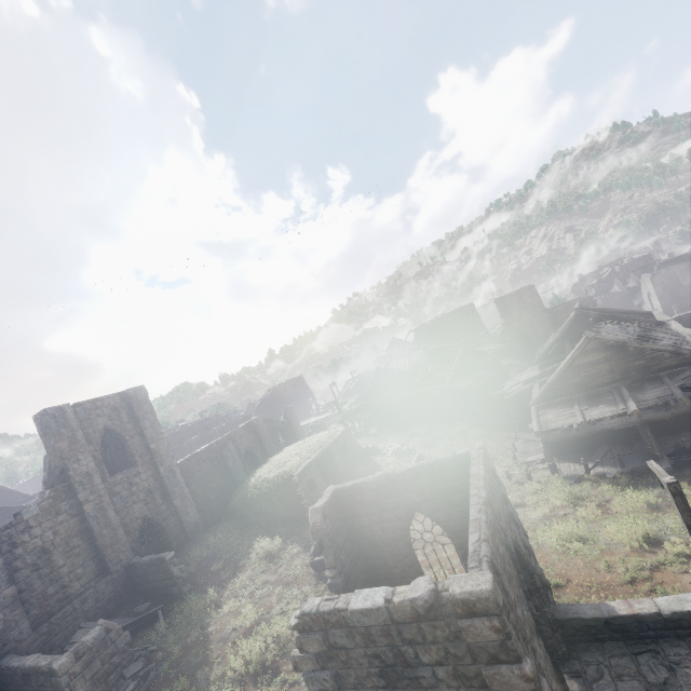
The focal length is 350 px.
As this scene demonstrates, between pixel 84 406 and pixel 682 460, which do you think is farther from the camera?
pixel 84 406

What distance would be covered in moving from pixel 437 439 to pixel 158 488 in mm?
21247

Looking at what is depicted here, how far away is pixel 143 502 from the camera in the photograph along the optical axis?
21.3 metres

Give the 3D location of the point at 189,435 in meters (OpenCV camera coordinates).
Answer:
(-24.30, 14.04, 53.81)

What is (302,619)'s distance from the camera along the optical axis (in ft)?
23.0

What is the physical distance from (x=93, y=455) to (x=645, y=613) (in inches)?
983

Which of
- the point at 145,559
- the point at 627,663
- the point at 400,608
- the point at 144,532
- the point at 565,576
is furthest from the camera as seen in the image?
the point at 144,532

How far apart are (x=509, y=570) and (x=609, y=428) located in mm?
14215

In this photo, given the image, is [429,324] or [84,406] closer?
[84,406]

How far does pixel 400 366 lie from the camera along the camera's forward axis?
182 ft

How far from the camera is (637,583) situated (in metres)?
11.0

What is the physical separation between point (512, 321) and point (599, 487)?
3781cm

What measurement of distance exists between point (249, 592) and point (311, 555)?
10.7 feet

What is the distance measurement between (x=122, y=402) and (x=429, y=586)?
76.3 ft

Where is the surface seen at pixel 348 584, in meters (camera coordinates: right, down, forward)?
(0.09, 7.84, 11.33)

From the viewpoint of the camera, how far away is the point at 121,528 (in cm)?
1953

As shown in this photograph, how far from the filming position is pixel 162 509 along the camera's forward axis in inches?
874

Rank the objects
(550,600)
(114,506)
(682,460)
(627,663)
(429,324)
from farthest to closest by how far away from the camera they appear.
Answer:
(429,324) → (114,506) → (682,460) → (550,600) → (627,663)

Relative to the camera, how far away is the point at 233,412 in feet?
242

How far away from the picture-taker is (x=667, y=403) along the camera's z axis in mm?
17984

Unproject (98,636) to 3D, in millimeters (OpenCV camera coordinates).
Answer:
(-9115, 10751, 12766)

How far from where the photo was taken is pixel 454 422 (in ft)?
104

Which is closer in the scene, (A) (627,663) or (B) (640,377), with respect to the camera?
(A) (627,663)
